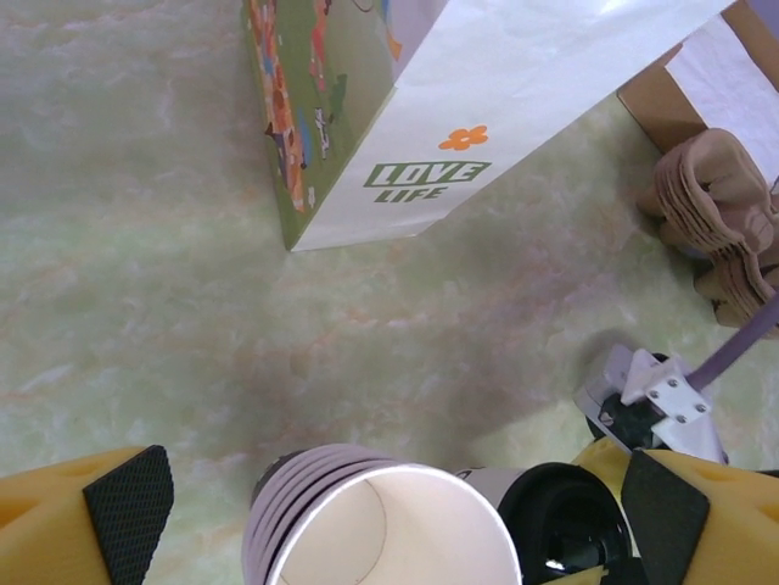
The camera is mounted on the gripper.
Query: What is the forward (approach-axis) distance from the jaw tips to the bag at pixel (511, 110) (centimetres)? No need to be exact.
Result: About 16 cm.
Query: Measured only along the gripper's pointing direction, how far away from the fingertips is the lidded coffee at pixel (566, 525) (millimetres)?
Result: About 96 mm.
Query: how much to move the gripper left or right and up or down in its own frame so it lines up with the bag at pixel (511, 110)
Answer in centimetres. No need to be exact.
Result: Right by 5 cm and up by 4 cm.
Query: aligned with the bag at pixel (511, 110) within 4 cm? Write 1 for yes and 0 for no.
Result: 0
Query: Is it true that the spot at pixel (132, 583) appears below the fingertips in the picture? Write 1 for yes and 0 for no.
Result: 1.
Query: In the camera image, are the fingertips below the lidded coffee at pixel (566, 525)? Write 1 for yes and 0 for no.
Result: 0.
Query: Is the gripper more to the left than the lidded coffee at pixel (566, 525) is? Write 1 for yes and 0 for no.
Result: 1
